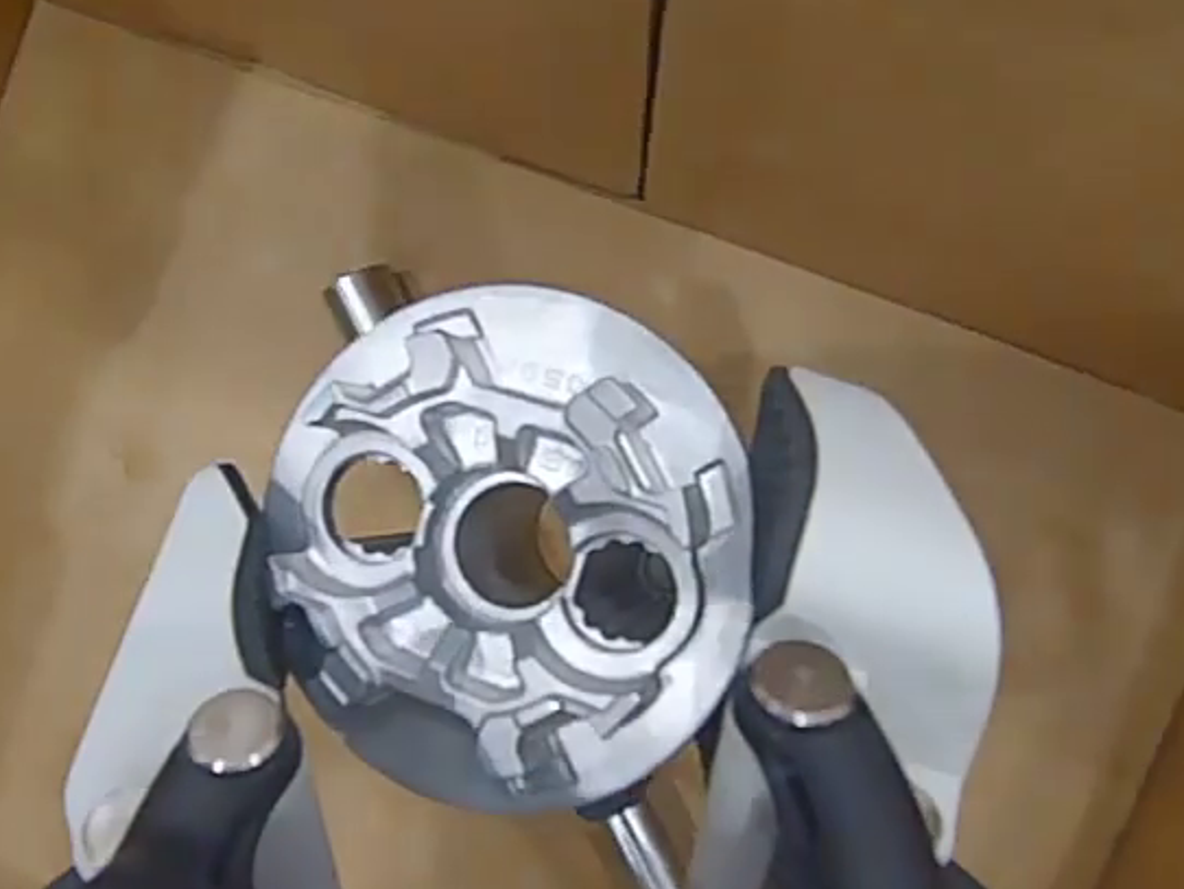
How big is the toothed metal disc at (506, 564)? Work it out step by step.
True size ≈ 5.3 cm
Opposite edges: (506, 287), (506, 811)
Size in pixels = 811 - 287 = 524 px
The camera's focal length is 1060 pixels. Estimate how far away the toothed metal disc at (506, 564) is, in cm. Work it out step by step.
Distance = focal length * true size / size in pixels = 1060 * 5.3 / 524 = 10.7 cm
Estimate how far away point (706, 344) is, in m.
0.23
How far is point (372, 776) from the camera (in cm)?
23.7
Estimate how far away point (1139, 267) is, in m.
0.14
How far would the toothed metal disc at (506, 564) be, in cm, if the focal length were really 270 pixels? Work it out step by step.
Distance = focal length * true size / size in pixels = 270 * 5.3 / 524 = 2.7 cm
